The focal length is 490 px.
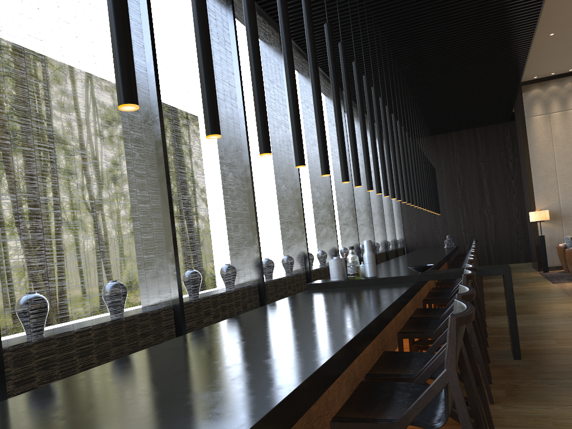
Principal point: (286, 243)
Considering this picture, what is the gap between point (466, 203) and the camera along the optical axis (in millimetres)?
14169

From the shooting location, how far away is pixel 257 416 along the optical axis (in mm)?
1232

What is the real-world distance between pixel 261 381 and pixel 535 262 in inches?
438

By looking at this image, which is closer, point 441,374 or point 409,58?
point 441,374

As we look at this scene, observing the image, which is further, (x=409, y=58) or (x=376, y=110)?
(x=409, y=58)

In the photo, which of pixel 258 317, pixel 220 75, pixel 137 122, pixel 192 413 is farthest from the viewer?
pixel 220 75

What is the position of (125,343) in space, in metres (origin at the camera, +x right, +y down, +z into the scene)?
(-1.02, 0.63, 3.13)

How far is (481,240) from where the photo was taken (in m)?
14.0

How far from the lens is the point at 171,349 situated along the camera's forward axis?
90.8 inches

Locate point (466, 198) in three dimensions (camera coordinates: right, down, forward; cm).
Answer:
(517, -131, 1416)

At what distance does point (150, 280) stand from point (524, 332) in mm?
3727

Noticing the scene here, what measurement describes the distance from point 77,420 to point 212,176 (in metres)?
3.23

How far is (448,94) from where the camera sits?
10252 mm

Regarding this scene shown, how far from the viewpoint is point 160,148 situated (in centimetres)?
364

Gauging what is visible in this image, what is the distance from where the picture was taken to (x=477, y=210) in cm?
1407

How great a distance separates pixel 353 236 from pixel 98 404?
7968 millimetres

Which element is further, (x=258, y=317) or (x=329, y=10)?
(x=329, y=10)

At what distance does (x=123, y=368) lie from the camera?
2.01 metres

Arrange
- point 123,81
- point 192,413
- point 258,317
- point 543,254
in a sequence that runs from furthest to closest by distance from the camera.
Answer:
point 543,254, point 258,317, point 123,81, point 192,413

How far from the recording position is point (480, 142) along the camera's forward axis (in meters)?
14.0

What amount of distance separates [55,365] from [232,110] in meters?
3.11

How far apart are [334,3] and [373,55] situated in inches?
80.6

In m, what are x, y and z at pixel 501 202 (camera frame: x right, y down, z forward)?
(6.02, -1.16, 13.83)
